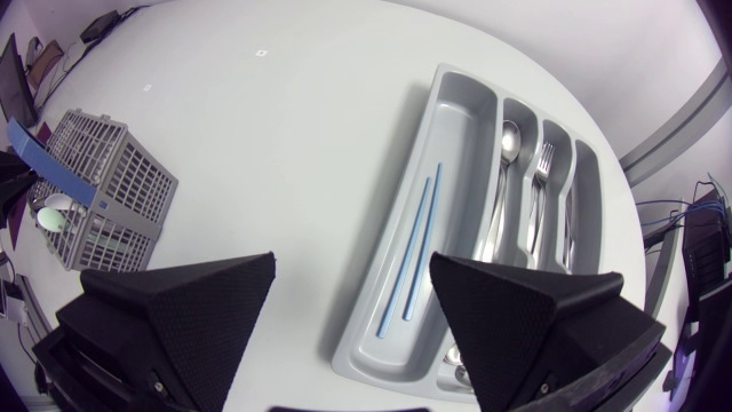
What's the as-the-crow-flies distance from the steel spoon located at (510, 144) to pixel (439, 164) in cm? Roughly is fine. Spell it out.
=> eleven centimetres
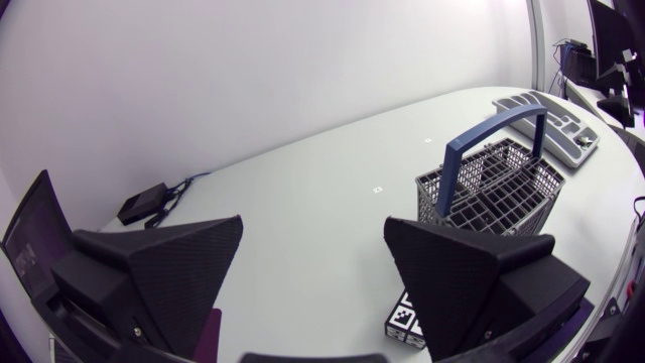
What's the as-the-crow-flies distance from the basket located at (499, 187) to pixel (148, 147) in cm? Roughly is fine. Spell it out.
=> one hundred centimetres
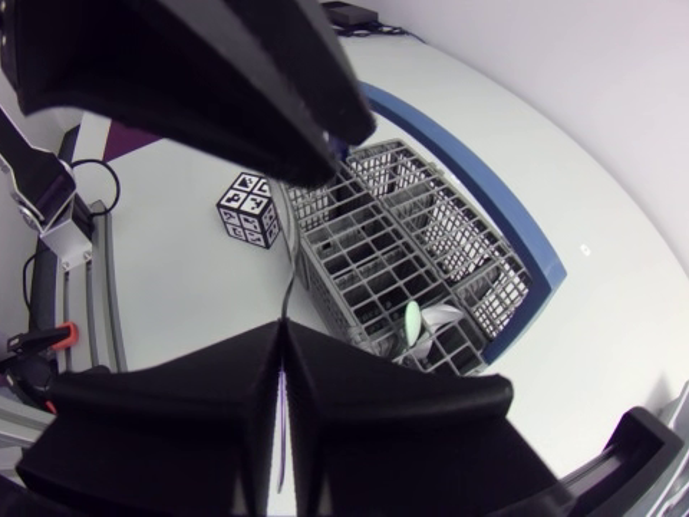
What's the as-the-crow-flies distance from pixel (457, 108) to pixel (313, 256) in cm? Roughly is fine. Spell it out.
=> fifty-two centimetres
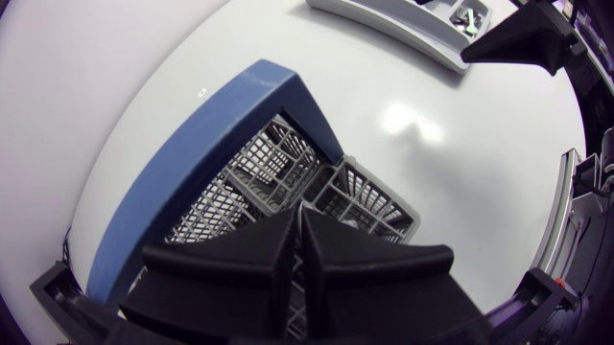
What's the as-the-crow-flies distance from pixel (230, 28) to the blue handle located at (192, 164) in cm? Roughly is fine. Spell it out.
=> fifty-two centimetres
